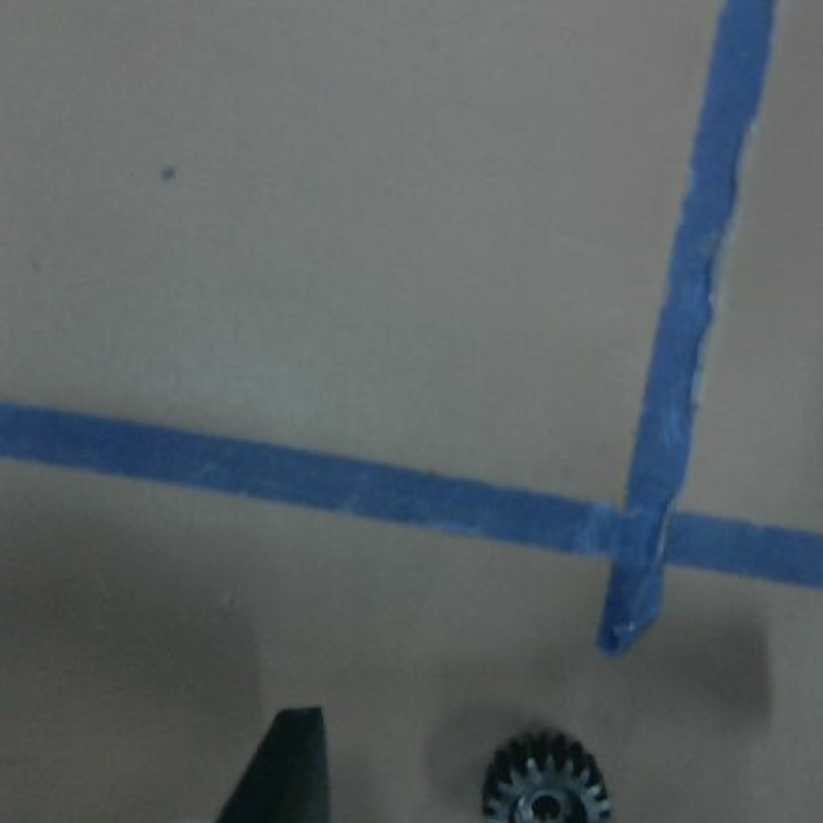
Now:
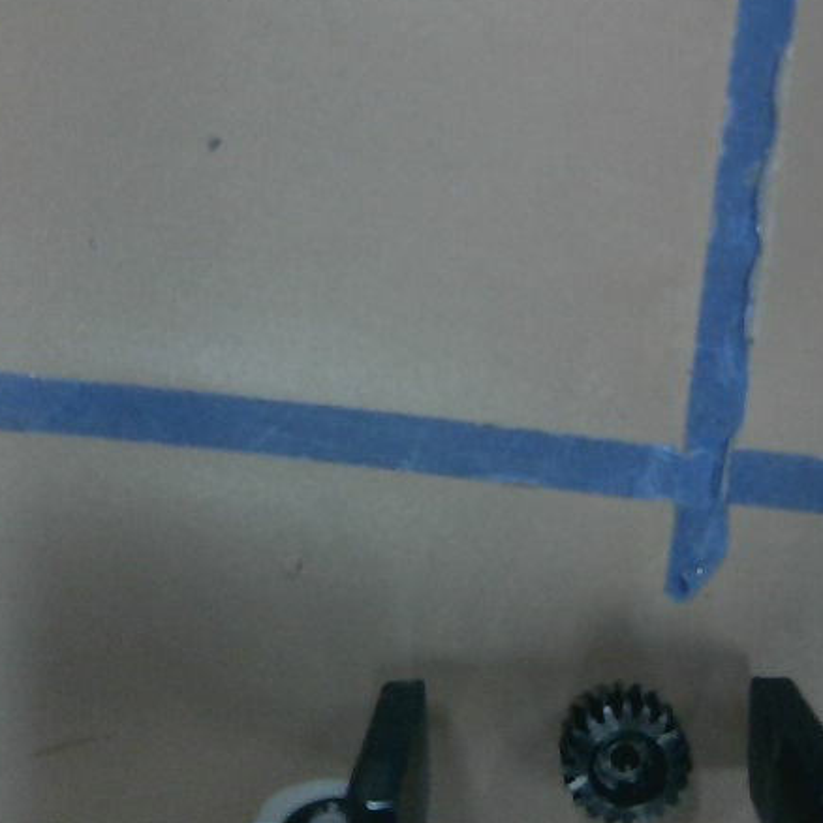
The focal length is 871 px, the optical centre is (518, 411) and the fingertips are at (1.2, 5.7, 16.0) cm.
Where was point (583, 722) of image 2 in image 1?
[506, 771]
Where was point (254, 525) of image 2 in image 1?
[188, 559]
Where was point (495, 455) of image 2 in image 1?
[435, 503]
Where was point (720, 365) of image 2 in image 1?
[665, 428]
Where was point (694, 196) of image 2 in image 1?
[650, 262]
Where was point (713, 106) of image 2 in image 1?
[675, 175]
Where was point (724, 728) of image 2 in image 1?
[645, 784]
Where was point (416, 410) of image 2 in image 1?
[358, 454]
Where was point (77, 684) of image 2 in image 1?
out of view
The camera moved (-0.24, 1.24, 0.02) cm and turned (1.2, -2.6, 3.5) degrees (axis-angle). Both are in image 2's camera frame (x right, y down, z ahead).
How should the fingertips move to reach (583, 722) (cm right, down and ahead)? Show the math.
In image 1: (506, 771)
Lens distortion: small
Without the rotation = (506, 771) rotated by (-1.2, 2.6, -3.5) degrees = (568, 792)
Parallax in y = 792 − 722 = 70 px
Pixels from centre = 792 − 411 = 381 px
Depth = (focal length × move down − pixels from centre × move ahead) / parallax = (871 × 1.24 − 381 × 0.02) / 70 = (1080.04 − 7.62) / 70 = 1072.42 / 70 = 15.3 cm
Right of the camera = (x − centre x) × depth / focal length = (583 − 518) × 15.3 / 871 = 1.1 cm
Down from the camera = (y − centre y) × depth / focal length = (722 − 411) × 15.3 / 871 = 5.5 cm
From the fingertips = (right, down, depth) − fingertips = (1.1, 5.5, 15.3) − (1.2, 5.7, 16.0) = (-0.1, -0.2, -0.7) cm
Would the fingertips close on that exact spot? yes
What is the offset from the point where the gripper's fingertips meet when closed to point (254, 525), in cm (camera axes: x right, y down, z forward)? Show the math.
In image 1: (188, 559)
Lens distortion: small
Without the rotation = (188, 559) rotated by (-1.2, 2.6, -3.5) degrees = (241, 594)
Parallax in y = 594 − 525 = 69 px
Pixels from centre = 594 − 411 = 183 px
Depth = (focal length × move down − pixels from centre × move ahead) / parallax = (871 × 1.24 − 183 × 0.02) / 69 = (1080.04 − 3.66) / 69 = 1076.38 / 69 = 15.6 cm
Right of the camera = (x − centre x) × depth / focal length = (254 − 518) × 15.6 / 871 = -4.7 cm
Down from the camera = (y − centre y) × depth / focal length = (525 − 411) × 15.6 / 871 = 2.0 cm
From the fingertips = (right, down, depth) − fingertips = (-4.7, 2.0, 15.6) − (1.2, 5.7, 16.0) = (-5.9, -3.7, -0.4) cm
Would the fingertips close on that exact spot? no
